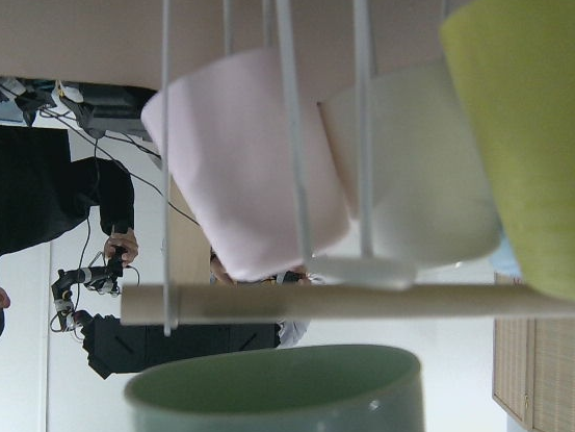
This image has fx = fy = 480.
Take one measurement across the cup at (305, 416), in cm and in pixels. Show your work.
Actual span ≈ 7.5 cm
Opposite edges: (131, 416), (422, 416)
Apparent span = 422 - 131 = 291 px
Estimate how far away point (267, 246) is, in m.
0.20
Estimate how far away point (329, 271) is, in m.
0.18
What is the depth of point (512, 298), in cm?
19.0
